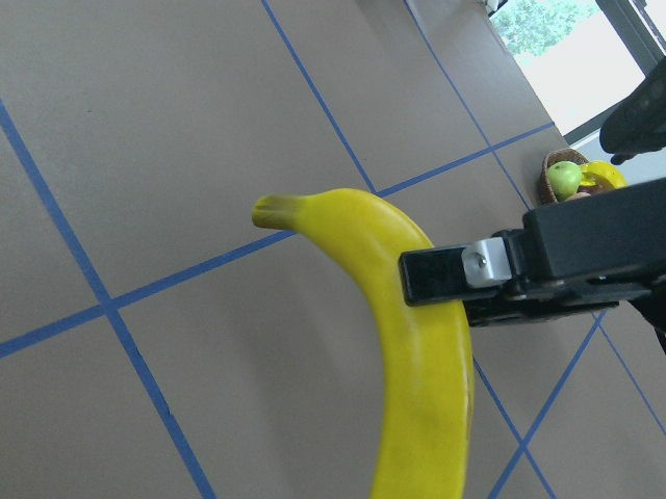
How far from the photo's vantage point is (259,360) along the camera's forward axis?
47.1 cm

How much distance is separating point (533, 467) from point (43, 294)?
24.66 inches

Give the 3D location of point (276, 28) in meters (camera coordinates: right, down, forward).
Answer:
(-0.082, -0.324, 0.701)

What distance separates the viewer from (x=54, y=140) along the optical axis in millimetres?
437

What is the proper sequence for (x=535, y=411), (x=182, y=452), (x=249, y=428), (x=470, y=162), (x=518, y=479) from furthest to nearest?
(x=470, y=162) > (x=535, y=411) > (x=518, y=479) > (x=249, y=428) > (x=182, y=452)

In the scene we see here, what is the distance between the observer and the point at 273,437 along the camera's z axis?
448 mm

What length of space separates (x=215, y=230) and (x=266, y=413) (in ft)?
0.623

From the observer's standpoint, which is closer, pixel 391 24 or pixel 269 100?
pixel 269 100

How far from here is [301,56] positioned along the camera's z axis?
2.327 feet

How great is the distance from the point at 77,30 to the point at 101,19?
3.6cm

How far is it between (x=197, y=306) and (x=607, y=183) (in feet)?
2.989

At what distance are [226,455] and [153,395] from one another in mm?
82

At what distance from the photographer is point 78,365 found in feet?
1.234

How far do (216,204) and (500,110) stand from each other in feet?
2.586

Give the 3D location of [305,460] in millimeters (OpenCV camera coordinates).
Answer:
(-26, 198, 458)

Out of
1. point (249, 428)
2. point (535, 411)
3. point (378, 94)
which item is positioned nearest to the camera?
point (249, 428)

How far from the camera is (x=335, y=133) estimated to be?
68.6 cm

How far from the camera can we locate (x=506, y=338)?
0.736 metres

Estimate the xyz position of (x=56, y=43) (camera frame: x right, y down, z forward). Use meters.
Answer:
(-0.274, -0.207, 0.477)

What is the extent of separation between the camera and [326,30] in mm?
778

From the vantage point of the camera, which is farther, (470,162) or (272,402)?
(470,162)

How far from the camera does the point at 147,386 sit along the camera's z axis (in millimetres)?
400

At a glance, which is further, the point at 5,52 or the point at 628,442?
the point at 628,442
